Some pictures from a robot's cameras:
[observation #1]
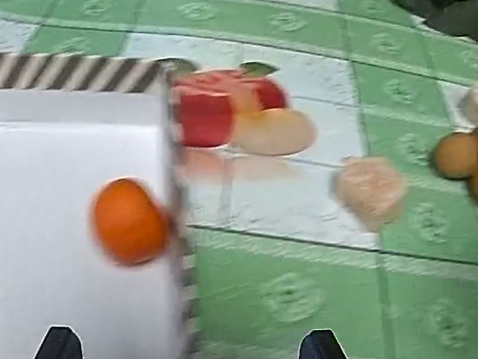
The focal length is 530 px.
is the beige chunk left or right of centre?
right
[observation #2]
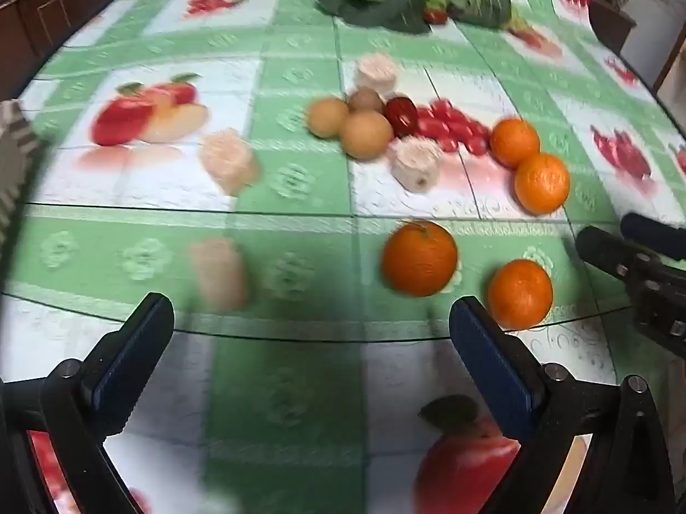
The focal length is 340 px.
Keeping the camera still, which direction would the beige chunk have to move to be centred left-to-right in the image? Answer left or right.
right
